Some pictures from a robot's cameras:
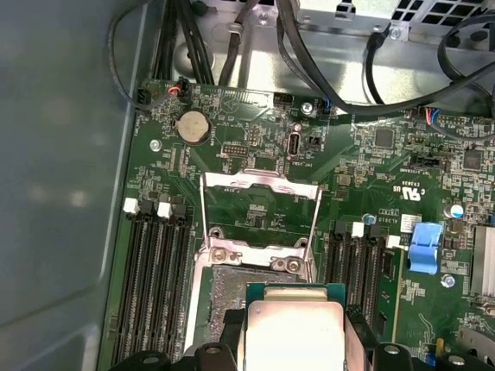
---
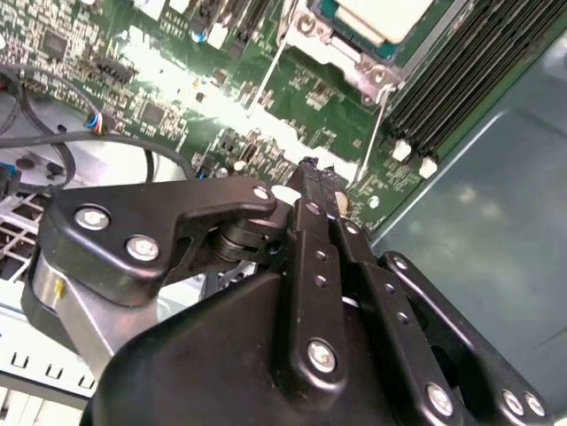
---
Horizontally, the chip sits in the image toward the left.
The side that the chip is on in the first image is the right.
